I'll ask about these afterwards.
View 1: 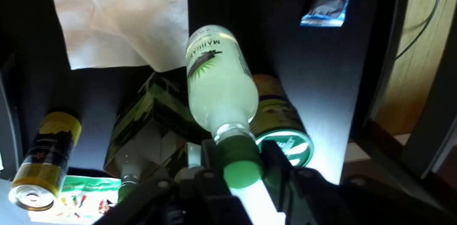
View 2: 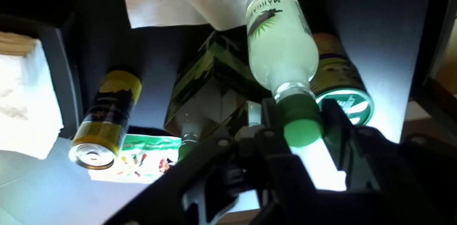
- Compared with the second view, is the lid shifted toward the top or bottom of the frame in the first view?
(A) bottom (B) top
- A
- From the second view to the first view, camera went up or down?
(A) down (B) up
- B
